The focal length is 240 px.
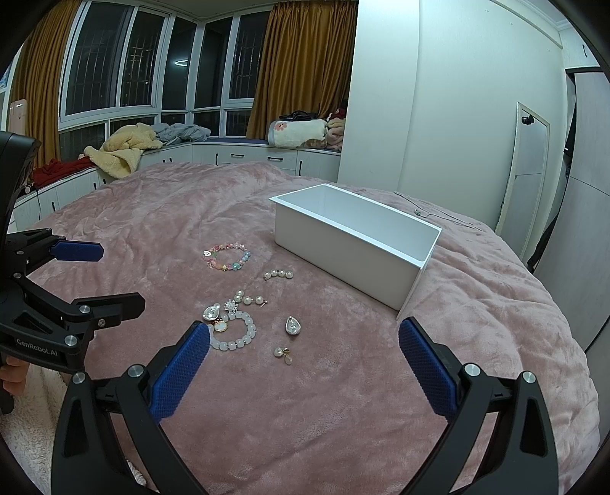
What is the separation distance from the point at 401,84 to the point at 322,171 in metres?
0.896

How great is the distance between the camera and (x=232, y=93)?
2148 mm

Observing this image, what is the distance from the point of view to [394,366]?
251 millimetres

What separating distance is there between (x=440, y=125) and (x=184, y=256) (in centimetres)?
150.9

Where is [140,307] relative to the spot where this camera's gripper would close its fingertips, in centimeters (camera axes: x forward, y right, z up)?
(-0.5, -11.0, 0.0)

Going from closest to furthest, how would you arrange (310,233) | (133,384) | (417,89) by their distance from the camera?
(133,384)
(310,233)
(417,89)

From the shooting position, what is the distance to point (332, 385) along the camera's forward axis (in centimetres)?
23.2

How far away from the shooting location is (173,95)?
198.3 centimetres

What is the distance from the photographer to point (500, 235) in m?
1.259

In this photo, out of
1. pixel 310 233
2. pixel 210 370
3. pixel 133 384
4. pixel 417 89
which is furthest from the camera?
pixel 417 89

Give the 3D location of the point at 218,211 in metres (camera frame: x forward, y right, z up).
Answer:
(0.540, -0.210, 0.101)

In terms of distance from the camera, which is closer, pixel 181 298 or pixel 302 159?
pixel 181 298

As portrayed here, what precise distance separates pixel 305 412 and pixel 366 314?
17.4 cm

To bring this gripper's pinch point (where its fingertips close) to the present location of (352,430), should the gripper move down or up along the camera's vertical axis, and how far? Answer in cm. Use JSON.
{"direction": "down", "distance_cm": 14.7}

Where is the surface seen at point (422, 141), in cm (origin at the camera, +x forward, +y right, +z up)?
(118.7, 72.6, 68.7)

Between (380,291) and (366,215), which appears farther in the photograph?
(366,215)

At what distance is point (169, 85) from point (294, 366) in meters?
3.038

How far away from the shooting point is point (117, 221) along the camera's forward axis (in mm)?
481

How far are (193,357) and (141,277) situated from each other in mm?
315

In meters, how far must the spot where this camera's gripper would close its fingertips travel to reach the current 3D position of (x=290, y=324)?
0.180

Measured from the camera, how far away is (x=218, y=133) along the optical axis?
2.381 m

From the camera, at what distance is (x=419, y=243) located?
0.430 metres

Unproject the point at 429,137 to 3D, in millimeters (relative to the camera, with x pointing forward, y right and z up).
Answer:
(1163, 770, 715)

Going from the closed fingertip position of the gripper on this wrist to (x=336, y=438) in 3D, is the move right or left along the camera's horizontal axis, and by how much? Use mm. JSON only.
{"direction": "right", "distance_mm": 31}

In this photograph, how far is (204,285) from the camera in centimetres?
32.5

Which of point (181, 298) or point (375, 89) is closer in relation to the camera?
point (181, 298)

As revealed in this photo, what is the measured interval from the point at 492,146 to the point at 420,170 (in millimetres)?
593
